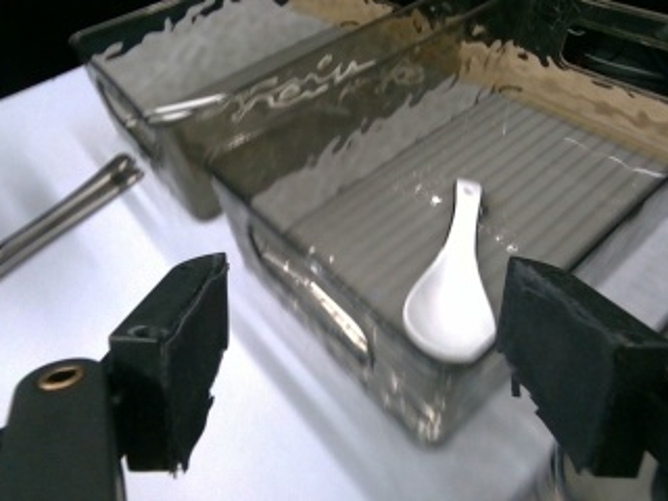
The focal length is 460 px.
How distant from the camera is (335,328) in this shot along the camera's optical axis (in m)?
0.20

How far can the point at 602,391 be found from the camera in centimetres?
7.0

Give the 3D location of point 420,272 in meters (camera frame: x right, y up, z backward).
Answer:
(0.047, -0.012, -0.248)

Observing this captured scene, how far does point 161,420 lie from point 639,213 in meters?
0.19

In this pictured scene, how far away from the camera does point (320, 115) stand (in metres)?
0.25

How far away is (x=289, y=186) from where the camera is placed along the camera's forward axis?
10.43 inches

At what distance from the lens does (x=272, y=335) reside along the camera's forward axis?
0.23m

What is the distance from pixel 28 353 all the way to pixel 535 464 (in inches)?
10.21

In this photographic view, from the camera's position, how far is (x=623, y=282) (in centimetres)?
23.6

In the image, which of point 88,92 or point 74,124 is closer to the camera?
point 74,124

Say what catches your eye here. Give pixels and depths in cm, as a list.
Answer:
- white ceramic spoon (449, 291): 23.4 cm

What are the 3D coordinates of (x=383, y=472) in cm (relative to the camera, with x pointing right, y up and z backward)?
(2.0, -9.2, -18.8)

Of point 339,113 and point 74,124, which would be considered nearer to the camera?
point 339,113

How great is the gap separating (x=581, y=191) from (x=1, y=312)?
354mm

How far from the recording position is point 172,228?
0.29 metres

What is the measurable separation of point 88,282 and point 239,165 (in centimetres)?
12.6

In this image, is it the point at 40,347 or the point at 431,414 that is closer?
the point at 431,414

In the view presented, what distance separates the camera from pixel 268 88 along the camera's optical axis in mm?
264
